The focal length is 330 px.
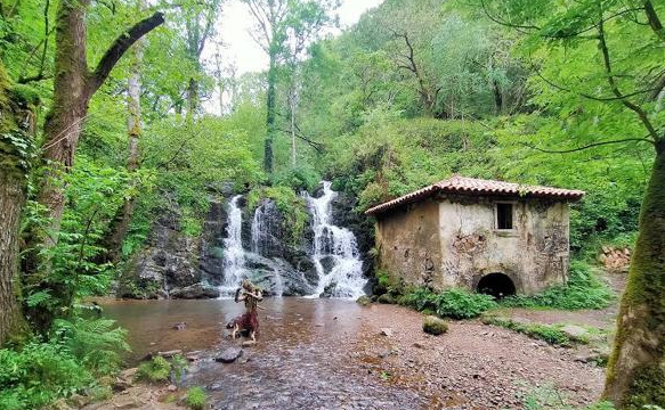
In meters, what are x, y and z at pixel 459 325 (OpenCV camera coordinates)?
(3.34, 3.18, 8.95)

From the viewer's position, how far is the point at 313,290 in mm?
15933

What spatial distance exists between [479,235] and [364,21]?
78.9 feet

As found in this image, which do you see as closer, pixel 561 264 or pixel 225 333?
pixel 225 333

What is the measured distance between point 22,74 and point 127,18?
7.24ft

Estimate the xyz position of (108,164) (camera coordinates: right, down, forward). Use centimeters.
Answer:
(-770, -139, 1131)

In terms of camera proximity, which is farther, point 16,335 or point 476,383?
point 476,383

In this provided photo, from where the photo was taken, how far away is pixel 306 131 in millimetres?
27910

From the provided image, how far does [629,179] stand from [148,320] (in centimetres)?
1129

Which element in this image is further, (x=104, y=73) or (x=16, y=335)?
(x=104, y=73)

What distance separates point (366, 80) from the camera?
25.0m

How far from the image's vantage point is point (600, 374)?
5518mm

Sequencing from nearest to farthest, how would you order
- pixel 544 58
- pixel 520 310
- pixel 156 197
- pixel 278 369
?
1. pixel 544 58
2. pixel 278 369
3. pixel 520 310
4. pixel 156 197

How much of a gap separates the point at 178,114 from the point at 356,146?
10.5 m

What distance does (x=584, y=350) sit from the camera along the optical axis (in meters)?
6.69

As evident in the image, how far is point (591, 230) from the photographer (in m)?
15.3

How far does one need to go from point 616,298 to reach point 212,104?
2783 centimetres

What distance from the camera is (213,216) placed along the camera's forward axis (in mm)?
18118

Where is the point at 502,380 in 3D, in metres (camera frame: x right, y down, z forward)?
(2.64, 2.74, 5.28)

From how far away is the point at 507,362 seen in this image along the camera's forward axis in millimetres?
6101

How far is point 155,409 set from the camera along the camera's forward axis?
13.6 ft

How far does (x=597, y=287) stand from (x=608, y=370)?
32.8ft

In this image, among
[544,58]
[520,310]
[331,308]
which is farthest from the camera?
[331,308]
